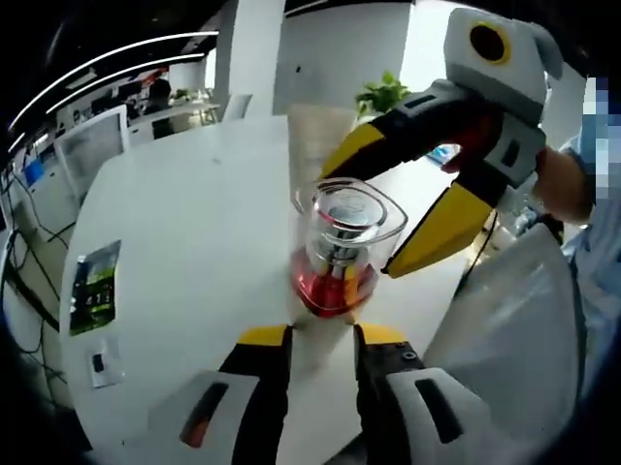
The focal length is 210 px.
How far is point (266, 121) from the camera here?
942 mm

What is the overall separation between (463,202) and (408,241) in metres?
0.028

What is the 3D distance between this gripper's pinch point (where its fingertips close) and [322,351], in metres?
0.085

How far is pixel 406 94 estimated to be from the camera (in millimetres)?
851

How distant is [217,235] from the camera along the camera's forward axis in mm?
279

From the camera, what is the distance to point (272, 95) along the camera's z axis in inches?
100.71

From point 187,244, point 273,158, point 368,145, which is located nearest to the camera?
point 368,145

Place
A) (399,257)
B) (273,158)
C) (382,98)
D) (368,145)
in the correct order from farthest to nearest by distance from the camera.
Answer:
(382,98) → (273,158) → (368,145) → (399,257)

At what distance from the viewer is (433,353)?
0.174m

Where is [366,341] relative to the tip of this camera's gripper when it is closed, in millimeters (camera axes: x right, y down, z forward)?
(26, -1, -43)

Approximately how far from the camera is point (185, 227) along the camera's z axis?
285 mm

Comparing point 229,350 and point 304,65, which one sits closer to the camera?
point 229,350

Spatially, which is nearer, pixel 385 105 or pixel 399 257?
pixel 399 257

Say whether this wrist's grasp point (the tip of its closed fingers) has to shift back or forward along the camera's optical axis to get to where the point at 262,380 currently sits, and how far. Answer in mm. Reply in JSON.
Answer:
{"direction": "back", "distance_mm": 66}

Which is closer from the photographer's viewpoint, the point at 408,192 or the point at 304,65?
the point at 408,192

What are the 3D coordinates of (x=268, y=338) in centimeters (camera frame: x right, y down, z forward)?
(-2.1, 5.0, 8.6)

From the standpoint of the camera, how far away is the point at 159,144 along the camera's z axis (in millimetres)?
632

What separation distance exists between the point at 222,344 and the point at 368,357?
16.0 centimetres

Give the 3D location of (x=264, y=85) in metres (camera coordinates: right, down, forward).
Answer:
(-0.717, -2.123, 2.363)

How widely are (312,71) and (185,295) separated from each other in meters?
3.524

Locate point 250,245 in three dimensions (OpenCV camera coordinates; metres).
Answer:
(-0.087, 0.018, 0.274)

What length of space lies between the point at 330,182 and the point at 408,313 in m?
0.197

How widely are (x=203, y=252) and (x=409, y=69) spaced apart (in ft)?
9.284

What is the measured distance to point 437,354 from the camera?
0.565ft

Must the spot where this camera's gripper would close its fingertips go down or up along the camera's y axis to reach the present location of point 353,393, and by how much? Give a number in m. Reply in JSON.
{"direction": "down", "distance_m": 0.098}

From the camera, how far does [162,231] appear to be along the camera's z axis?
27.0 centimetres

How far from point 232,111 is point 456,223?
1.896m
